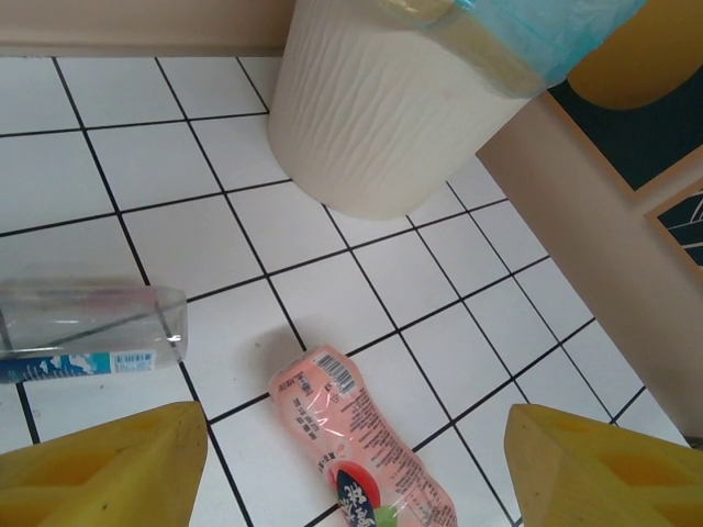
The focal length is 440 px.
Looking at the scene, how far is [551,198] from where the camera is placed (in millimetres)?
645

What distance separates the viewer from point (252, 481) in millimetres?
319

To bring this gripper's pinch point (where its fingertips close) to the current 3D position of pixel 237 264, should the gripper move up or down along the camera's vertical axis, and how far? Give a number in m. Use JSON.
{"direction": "up", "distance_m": 0.036}

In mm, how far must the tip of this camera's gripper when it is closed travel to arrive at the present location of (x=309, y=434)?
231

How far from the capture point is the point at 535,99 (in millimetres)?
627

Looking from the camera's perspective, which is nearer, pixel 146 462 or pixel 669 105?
pixel 146 462

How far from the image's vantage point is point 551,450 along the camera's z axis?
74mm

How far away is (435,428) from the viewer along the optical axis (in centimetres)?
39.9

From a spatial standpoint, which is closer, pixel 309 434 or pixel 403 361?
pixel 309 434

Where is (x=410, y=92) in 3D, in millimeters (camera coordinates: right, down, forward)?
(50, -142, 354)

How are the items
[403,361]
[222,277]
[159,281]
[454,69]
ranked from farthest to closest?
[403,361] → [222,277] → [159,281] → [454,69]

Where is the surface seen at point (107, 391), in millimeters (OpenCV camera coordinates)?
(-175, 90, 310)

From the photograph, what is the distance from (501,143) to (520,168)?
5.1 cm

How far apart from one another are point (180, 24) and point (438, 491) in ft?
1.845

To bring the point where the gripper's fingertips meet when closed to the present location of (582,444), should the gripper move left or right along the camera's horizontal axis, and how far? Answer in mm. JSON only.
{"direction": "right", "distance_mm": 37}

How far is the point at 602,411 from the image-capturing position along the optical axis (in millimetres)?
493

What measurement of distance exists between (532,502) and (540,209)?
64.9cm

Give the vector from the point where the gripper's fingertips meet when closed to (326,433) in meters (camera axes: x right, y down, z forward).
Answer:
(-0.017, 0.083, 0.209)

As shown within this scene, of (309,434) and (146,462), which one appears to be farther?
(309,434)

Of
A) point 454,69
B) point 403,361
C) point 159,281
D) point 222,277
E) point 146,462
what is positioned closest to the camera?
point 146,462

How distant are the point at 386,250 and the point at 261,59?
1.006 ft

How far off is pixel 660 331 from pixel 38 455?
690mm

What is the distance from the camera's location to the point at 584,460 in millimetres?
66

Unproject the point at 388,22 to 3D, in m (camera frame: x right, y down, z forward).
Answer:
(0.027, -0.171, 0.302)

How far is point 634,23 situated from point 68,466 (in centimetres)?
67.3

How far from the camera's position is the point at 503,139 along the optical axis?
26.84 inches

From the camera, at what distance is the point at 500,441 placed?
420 mm
